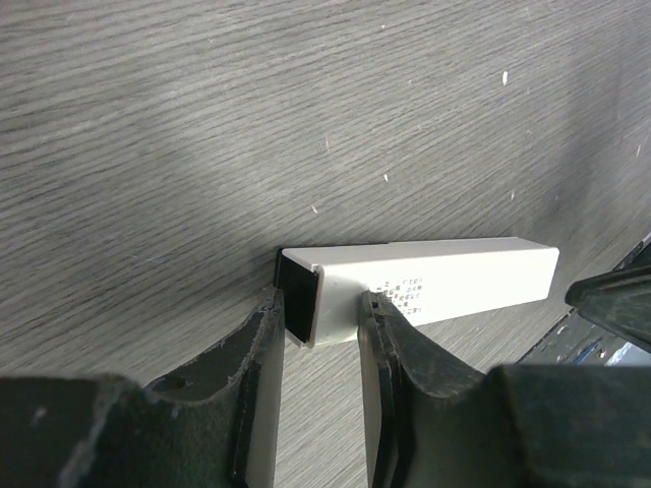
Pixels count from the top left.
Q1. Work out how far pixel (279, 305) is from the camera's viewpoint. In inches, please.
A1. approx. 5.0 inches

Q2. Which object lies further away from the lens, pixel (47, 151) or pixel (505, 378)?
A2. pixel (47, 151)

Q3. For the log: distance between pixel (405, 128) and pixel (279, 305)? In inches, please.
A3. approx. 3.5 inches

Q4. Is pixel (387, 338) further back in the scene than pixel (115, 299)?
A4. no

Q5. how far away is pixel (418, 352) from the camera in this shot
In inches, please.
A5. approx. 3.5 inches

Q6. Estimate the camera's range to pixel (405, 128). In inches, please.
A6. approx. 6.8 inches

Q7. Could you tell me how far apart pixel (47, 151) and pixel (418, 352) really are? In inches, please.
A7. approx. 3.8 inches

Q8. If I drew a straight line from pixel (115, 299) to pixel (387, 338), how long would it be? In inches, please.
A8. approx. 3.1 inches

